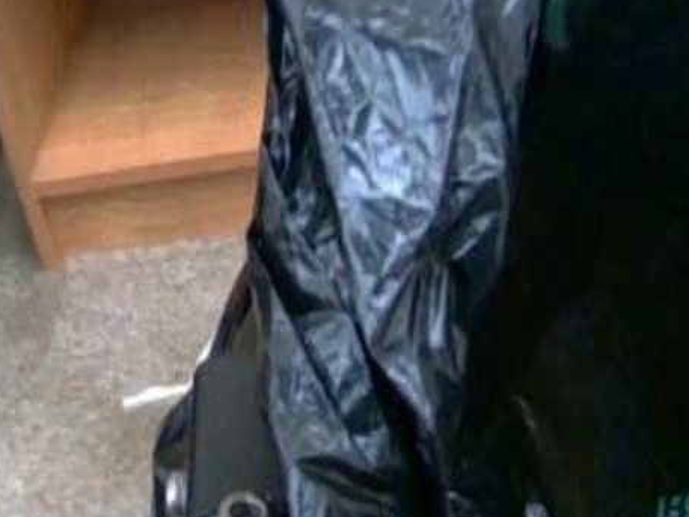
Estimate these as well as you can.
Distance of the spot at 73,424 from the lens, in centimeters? ~52.6 centimeters
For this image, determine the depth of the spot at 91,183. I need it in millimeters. ~601 millimeters
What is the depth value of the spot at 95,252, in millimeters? ~641 millimeters
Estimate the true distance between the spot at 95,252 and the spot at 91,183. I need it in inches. ~2.4 inches
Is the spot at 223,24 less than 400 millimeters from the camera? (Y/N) N
